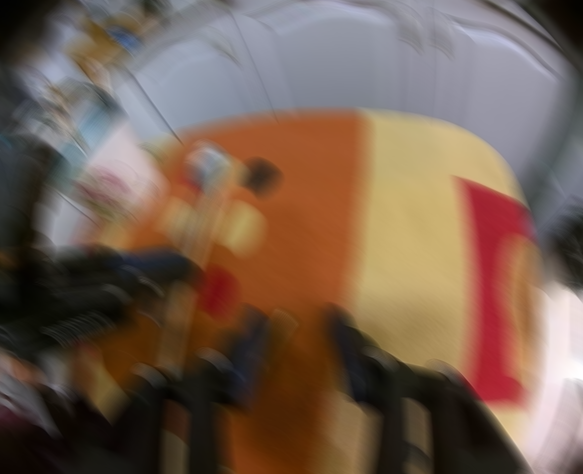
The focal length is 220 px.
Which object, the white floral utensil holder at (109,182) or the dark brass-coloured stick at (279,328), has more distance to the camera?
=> The white floral utensil holder.
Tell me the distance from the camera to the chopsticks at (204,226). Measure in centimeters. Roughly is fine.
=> 18 centimetres.
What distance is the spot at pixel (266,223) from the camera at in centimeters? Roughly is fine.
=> 17 centimetres.
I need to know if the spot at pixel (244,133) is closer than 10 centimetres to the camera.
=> No.
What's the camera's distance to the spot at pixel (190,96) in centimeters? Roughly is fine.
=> 54 centimetres.
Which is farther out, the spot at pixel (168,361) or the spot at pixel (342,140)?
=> The spot at pixel (342,140).
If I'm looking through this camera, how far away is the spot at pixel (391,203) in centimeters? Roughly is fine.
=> 15 centimetres.
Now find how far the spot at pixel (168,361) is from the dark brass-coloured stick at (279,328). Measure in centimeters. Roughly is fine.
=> 9 centimetres.
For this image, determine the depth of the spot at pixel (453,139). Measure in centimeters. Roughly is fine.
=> 16 centimetres.
